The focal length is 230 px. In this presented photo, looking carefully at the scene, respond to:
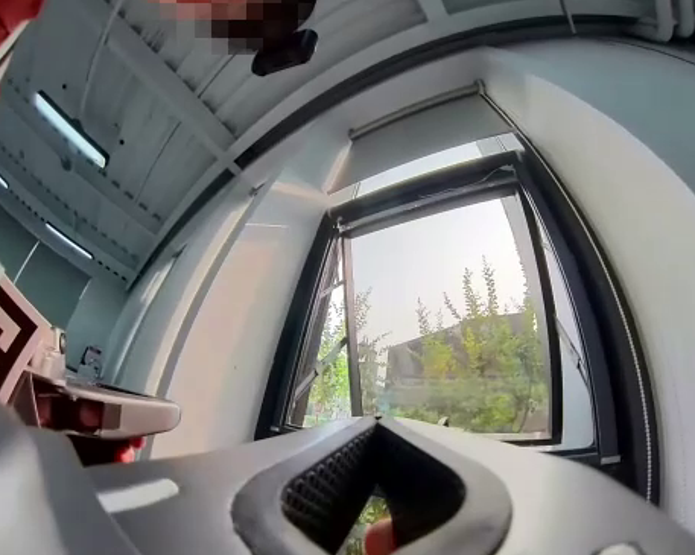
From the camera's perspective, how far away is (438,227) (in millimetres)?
764

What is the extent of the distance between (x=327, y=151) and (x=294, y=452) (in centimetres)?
116.7

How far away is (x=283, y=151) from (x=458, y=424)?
177.7 cm

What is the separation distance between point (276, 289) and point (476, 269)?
2.003ft

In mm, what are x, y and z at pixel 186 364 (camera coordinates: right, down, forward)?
(-327, 163, 401)

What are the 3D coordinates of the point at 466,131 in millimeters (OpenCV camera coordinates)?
(416, -549, 720)

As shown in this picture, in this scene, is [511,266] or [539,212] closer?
[539,212]

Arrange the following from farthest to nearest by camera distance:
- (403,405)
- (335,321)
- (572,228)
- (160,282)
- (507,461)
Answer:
1. (160,282)
2. (335,321)
3. (403,405)
4. (572,228)
5. (507,461)

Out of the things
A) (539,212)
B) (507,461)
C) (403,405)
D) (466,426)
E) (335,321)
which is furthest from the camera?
(335,321)

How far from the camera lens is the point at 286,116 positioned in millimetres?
1391

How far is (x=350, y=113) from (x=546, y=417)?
1.628 m

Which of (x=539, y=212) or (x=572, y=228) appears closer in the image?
(x=572, y=228)

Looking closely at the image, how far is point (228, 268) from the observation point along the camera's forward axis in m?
0.534

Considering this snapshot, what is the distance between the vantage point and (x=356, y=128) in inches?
49.41

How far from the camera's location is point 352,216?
2.902 feet

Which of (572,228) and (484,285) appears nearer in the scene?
(572,228)

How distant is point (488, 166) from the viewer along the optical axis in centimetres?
60.7

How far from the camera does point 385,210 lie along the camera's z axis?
80.9cm

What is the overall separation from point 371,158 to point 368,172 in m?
0.136

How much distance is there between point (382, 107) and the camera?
3.708ft

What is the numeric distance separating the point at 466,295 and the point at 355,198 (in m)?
0.546

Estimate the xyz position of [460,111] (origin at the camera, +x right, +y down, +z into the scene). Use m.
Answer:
(0.477, -0.761, 0.862)

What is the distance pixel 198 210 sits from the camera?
2.247 meters
